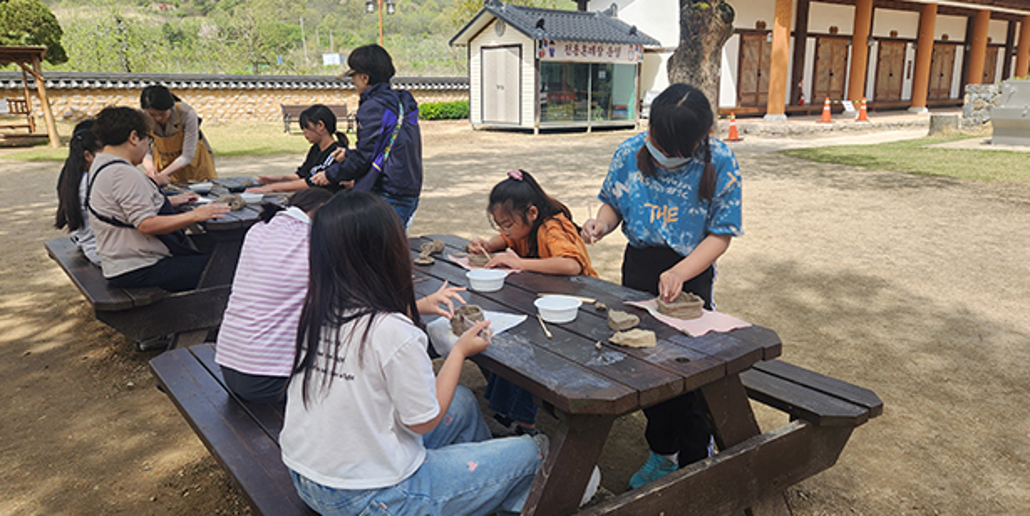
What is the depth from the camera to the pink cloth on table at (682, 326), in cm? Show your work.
Opposite edges: (626, 302), (750, 326)
True size across the view ≈ 40.1 cm
Size in pixels = √((750 - 626)² + (326 - 302)²) = 126 px
Focal length ≈ 680 px
Depth = focal length · true size / size in pixels = 680 · 40.1 / 126 = 216.4 cm
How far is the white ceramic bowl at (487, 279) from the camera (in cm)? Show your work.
Opposite edges: (466, 273), (508, 275)
True size across the view ≈ 16.2 cm
Size in pixels = √((508 - 466)² + (275 - 273)²) = 42 px
Depth = focal length · true size / size in pixels = 680 · 16.2 / 42 = 262.3 cm
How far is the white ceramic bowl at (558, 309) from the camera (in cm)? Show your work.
Opposite edges: (533, 303), (582, 305)
True size across the view ≈ 15.9 cm
Size in pixels = √((582 - 533)² + (305 - 303)²) = 49 px
Depth = focal length · true size / size in pixels = 680 · 15.9 / 49 = 220.7 cm
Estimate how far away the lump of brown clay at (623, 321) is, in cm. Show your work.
Opposite edges: (607, 317), (639, 323)
True size across the view ≈ 10.2 cm
Size in pixels = √((639 - 607)² + (323 - 317)²) = 33 px
Depth = focal length · true size / size in pixels = 680 · 10.2 / 33 = 210.2 cm
